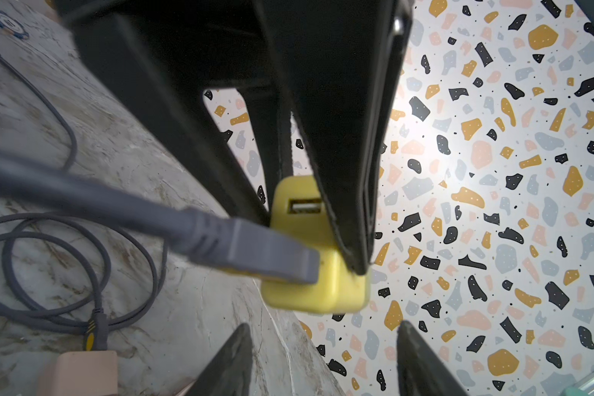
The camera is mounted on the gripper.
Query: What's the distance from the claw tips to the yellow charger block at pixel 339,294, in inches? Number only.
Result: 1.3
